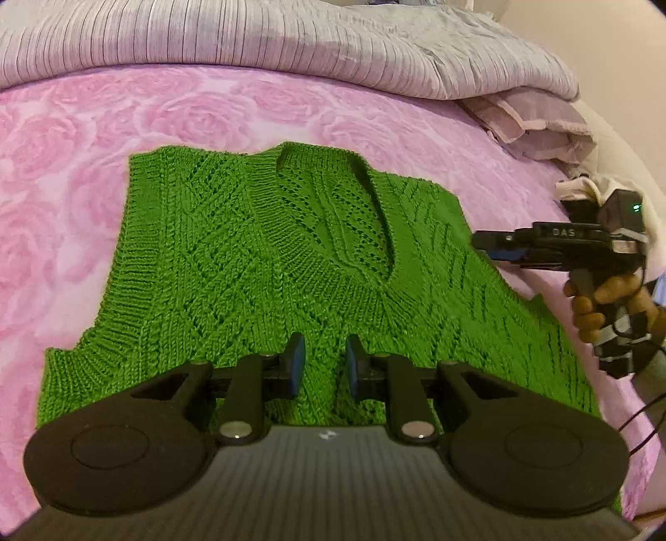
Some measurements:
(1) how far away is the grey striped duvet at (249, 37) from the green knitted vest at (266, 266)
Report lengths in metres. Leave out the unit.
Solution: 0.401
(2) How far does the green knitted vest at (266, 266) lie from the point of view of this shot (metres)? Leave out the unit.
Solution: 0.191
(3) Please tell me the depth of the grey striped duvet at (249, 37) as seen from the camera. Report lengths in metres. Leave out the unit.
Solution: 0.373
